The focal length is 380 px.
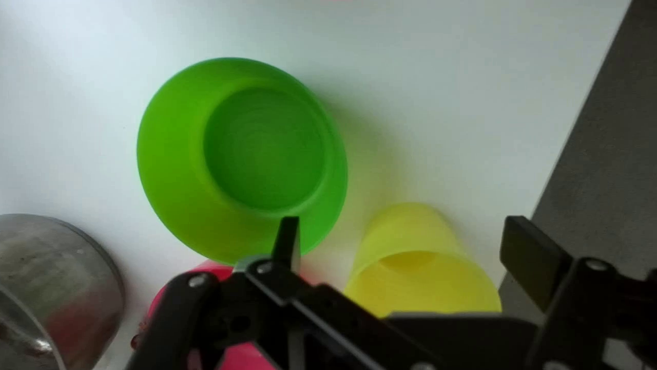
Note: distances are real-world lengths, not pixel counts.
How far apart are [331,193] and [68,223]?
0.679 feet

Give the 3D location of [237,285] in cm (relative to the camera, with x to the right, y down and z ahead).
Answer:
(-2.8, 3.0, 11.4)

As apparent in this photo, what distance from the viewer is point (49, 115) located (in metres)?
0.261

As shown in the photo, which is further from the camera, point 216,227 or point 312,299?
point 216,227

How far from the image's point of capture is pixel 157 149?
0.216 metres

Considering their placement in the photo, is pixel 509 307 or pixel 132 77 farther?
pixel 509 307

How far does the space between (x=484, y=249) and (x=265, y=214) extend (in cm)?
15.1

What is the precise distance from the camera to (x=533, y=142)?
228 mm

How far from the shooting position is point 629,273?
1.050m

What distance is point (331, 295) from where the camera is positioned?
3.72 inches

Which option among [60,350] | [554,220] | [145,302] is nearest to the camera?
[60,350]

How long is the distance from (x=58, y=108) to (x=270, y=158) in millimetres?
150

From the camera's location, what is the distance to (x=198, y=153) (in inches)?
9.78

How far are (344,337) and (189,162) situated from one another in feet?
0.632

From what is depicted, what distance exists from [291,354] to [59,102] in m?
0.256

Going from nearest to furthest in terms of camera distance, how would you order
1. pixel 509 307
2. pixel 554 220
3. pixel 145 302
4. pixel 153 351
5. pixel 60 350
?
pixel 153 351 < pixel 60 350 < pixel 145 302 < pixel 554 220 < pixel 509 307

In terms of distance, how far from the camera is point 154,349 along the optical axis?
8.3 cm

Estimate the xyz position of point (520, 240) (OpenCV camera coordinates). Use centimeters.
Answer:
(7.3, 2.1, 14.6)

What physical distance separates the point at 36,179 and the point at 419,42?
0.286 meters

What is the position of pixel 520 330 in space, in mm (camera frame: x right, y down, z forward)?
(46, 34, 91)

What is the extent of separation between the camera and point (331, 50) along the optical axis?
0.225m

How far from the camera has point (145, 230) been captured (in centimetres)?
28.1

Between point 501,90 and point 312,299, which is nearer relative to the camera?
point 312,299
